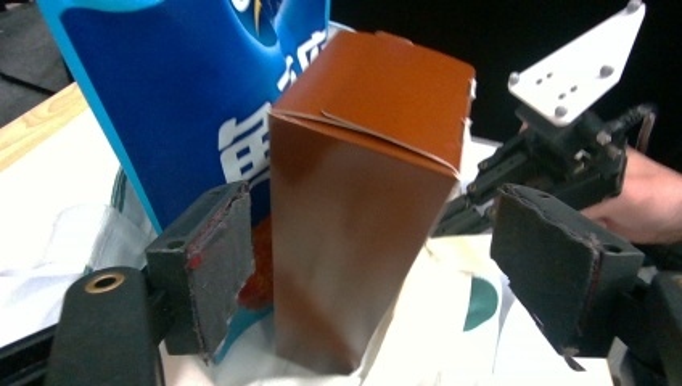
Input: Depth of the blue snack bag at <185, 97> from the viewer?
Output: ~0.102 m.
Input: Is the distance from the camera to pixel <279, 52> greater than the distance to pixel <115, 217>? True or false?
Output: True.
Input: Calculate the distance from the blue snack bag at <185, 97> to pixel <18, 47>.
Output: ~2.134 m.
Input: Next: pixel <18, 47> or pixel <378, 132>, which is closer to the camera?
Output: Pixel <378, 132>.
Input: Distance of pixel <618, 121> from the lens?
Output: ~0.198 m.
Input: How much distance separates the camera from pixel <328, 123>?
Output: ~0.096 m.
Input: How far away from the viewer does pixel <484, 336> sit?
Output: ~0.237 m.
